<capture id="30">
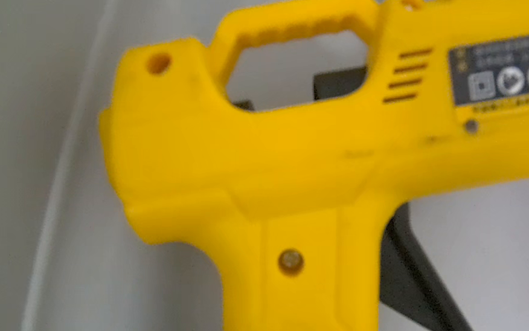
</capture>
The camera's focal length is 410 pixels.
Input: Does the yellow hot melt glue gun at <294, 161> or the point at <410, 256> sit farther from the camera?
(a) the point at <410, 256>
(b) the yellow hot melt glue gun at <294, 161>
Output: a
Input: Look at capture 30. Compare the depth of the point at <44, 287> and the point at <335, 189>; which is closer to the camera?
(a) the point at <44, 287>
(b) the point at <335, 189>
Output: b
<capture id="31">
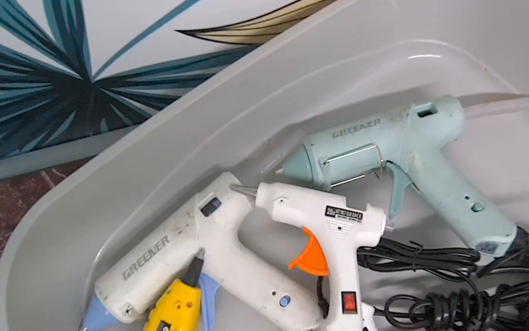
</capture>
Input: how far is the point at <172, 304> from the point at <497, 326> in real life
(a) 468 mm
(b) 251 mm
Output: b
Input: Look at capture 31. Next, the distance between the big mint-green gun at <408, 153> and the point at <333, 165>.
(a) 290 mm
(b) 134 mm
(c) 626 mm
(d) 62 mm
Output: d
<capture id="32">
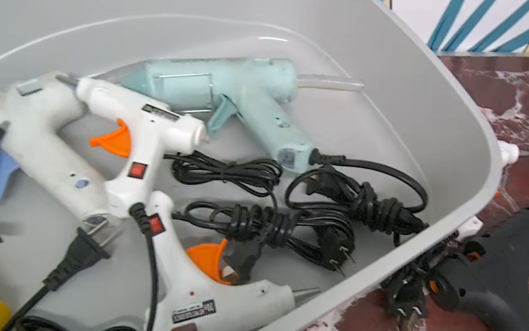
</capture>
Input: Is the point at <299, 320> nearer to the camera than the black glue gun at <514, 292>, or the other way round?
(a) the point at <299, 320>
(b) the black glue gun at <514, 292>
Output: a
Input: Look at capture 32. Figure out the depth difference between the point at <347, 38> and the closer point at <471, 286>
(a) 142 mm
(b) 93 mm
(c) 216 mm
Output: a
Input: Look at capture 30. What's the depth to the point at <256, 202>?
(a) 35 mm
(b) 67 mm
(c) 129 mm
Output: b
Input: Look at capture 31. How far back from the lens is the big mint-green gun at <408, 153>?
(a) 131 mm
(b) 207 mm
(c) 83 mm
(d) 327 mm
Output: d
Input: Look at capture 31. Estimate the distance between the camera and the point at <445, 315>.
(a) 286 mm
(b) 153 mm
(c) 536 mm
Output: a
